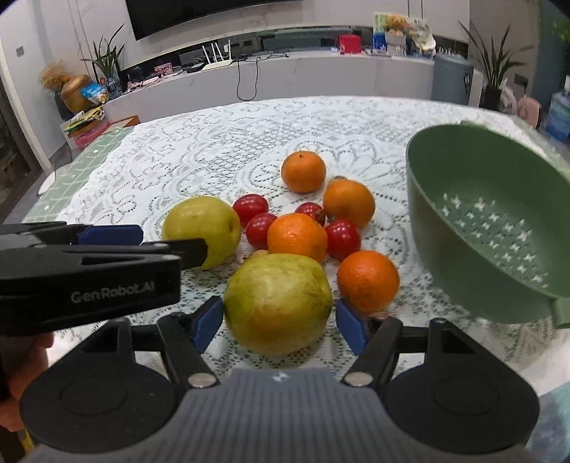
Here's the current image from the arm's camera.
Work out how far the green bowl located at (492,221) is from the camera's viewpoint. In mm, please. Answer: 222 millimetres
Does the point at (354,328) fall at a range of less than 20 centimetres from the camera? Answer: yes
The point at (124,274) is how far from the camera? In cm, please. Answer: 8 centimetres
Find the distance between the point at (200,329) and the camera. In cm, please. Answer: 10 centimetres
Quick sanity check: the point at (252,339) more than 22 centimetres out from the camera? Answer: no
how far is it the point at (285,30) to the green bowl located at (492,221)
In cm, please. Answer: 188 centimetres
